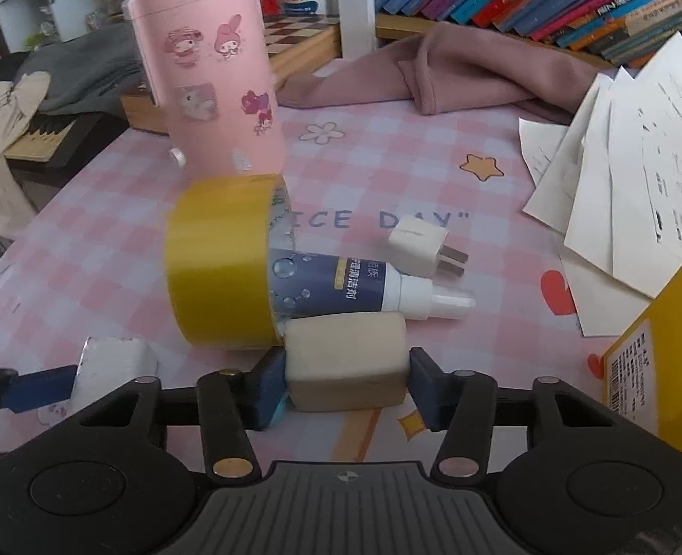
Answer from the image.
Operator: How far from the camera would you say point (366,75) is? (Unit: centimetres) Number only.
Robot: 35.9
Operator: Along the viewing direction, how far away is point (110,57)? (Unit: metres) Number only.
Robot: 0.372
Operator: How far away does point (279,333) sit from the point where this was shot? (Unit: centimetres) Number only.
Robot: 15.5
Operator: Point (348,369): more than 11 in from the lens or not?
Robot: No
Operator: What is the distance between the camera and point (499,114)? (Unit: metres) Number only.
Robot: 0.326
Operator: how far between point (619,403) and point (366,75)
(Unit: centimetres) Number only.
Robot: 36.4
